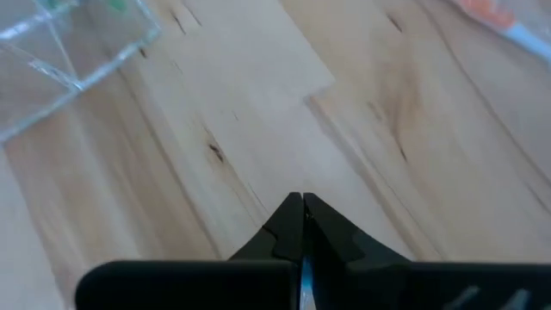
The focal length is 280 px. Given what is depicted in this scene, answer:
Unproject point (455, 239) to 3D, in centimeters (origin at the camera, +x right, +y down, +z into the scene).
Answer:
(8.2, 3.8, 12.6)

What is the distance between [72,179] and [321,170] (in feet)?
0.430

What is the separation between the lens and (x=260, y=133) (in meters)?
0.143

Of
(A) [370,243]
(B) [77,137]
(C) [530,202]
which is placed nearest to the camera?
(A) [370,243]

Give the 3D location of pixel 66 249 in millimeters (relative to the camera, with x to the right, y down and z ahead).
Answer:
(-106, 47, 141)

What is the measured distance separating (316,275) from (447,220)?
81 mm

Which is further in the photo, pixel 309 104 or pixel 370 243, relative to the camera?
pixel 309 104

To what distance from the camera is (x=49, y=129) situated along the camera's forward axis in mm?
154

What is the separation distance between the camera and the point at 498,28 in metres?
0.142

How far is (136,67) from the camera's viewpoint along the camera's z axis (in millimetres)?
157

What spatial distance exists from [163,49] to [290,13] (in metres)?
0.074

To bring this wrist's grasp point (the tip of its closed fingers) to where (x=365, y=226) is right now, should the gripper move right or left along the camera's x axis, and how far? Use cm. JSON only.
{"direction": "right", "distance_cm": 3.1}

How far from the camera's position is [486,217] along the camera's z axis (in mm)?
126

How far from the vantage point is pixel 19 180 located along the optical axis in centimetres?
15.0

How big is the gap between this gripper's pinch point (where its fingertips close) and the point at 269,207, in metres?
0.031

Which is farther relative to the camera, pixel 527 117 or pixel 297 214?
pixel 527 117

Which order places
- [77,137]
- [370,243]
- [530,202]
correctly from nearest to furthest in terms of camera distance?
[370,243] < [530,202] < [77,137]

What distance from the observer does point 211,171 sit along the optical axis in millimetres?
142

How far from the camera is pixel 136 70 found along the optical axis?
0.514 ft

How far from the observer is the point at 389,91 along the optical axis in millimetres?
141

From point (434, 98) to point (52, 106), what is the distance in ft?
0.676

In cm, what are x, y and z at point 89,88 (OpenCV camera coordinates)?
(-10.5, -3.8, 15.7)

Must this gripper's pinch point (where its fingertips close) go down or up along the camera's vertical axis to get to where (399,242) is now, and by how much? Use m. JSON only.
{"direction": "down", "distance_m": 0.021}

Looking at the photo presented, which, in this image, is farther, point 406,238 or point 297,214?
point 406,238

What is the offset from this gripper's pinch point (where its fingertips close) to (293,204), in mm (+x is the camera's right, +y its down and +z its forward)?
(-5, -2, -17)

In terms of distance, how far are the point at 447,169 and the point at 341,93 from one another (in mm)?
62
